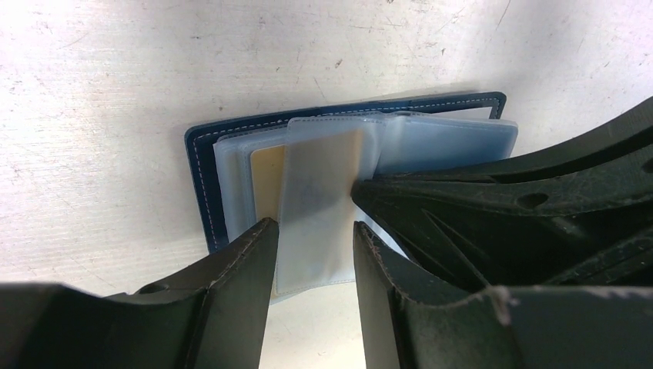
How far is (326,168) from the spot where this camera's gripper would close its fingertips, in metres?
0.028

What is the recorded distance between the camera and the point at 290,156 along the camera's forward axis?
147 mm

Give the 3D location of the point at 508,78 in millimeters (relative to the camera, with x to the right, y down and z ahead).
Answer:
(102, -61, 183)

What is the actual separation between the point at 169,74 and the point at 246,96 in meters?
0.029

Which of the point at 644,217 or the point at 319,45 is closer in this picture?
the point at 644,217

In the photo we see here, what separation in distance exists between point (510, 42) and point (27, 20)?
0.201 meters

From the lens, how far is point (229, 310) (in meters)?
0.080

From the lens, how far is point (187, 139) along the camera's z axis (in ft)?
0.432

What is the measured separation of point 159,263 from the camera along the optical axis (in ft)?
0.510

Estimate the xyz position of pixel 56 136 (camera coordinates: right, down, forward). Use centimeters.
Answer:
(-9.4, -1.8, 11.5)

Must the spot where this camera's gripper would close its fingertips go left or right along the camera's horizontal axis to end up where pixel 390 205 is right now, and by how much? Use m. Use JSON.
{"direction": "right", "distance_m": 0.036}

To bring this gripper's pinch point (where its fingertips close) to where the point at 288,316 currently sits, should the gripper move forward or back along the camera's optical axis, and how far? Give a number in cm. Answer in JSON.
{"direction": "forward", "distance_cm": 6.1}

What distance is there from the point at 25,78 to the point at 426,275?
0.135 meters

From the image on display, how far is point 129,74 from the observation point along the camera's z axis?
0.375 feet

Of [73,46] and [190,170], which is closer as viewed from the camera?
[73,46]

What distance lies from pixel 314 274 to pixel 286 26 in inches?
5.02

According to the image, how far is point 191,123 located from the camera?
130mm

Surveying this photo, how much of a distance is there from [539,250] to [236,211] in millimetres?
122

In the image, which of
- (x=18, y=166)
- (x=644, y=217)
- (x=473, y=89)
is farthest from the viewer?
(x=473, y=89)

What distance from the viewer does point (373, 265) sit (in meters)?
0.093

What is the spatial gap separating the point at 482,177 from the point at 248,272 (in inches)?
4.02

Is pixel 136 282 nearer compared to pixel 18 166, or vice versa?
pixel 18 166

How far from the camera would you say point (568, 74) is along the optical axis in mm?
200

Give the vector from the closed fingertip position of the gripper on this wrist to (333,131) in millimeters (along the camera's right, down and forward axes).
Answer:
(9, -43, 0)

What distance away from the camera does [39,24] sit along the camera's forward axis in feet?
0.326

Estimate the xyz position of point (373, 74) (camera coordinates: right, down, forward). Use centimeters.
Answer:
(2.2, -5.2, 15.0)

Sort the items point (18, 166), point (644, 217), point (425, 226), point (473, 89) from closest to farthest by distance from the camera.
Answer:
point (644, 217) → point (18, 166) → point (425, 226) → point (473, 89)
